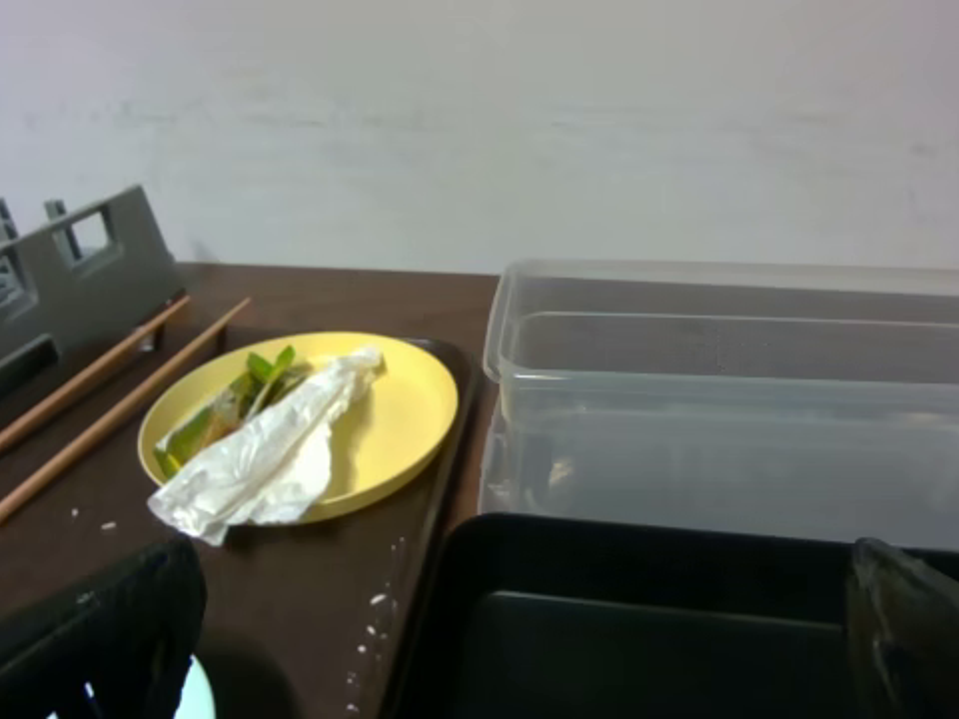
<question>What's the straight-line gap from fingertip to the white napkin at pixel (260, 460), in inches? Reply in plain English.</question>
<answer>11 in away.</answer>
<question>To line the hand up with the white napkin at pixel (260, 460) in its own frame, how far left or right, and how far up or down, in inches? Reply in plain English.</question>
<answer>It's 5 in to the left and 5 in down in the gripper's frame.</answer>
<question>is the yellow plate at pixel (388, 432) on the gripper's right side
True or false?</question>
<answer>false</answer>
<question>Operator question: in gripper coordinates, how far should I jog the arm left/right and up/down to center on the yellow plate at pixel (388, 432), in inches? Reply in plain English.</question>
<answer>The in-plane displacement from the gripper axis to the yellow plate at pixel (388, 432) amounts to 3 in to the left and 5 in down.</answer>
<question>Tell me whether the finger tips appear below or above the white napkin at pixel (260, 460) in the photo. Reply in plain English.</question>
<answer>The finger tips appear below the white napkin at pixel (260, 460) in the photo.</answer>
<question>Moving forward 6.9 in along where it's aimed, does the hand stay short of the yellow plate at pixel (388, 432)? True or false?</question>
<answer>true</answer>
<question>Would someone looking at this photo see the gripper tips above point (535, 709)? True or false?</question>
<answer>True.</answer>
